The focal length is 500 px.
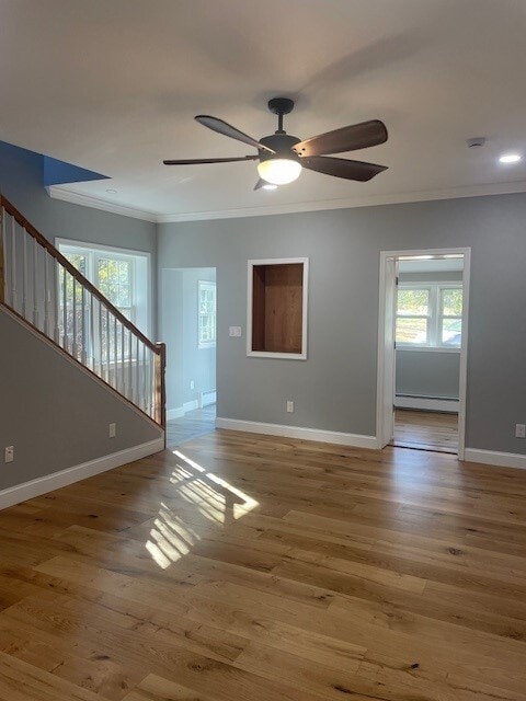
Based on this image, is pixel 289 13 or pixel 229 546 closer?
pixel 289 13

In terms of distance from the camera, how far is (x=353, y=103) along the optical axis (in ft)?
9.41

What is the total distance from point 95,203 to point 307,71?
3722 millimetres

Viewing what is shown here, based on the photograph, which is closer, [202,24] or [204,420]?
[202,24]

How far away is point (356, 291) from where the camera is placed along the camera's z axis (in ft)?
17.7

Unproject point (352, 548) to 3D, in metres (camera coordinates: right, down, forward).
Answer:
(0.55, 1.22, 3.10)

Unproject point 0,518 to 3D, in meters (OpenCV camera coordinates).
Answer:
(-1.80, 1.15, 3.46)

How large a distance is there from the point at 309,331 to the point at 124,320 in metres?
2.07

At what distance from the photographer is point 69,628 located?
2.28 meters

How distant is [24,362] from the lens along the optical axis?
12.2ft

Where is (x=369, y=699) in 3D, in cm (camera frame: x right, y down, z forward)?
(40, 130, 188)

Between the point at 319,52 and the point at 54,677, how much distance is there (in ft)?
9.43

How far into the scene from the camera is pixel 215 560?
9.61 ft

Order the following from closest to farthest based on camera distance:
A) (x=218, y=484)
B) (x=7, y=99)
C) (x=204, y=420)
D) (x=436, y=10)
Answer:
(x=436, y=10), (x=7, y=99), (x=218, y=484), (x=204, y=420)

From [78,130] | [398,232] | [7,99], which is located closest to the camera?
[7,99]

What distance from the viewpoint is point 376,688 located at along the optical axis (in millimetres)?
1933

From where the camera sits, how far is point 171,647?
215 cm

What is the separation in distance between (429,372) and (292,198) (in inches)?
158

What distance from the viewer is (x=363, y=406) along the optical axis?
5.43 m

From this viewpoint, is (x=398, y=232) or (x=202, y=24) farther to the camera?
(x=398, y=232)

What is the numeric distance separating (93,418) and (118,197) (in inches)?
97.7

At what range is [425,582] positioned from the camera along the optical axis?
8.95 feet

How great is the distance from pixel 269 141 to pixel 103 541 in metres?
2.59
